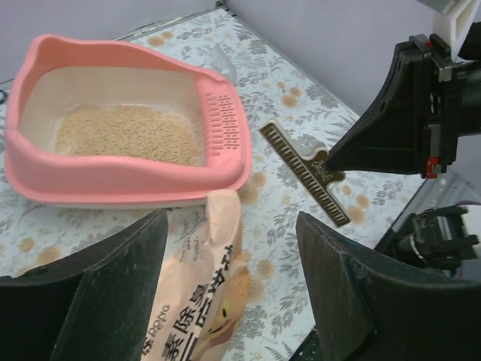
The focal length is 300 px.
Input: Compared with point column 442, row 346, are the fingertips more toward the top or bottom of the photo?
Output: top
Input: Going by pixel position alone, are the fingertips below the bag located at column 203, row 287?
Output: no
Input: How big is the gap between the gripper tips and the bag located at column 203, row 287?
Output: 171 millimeters
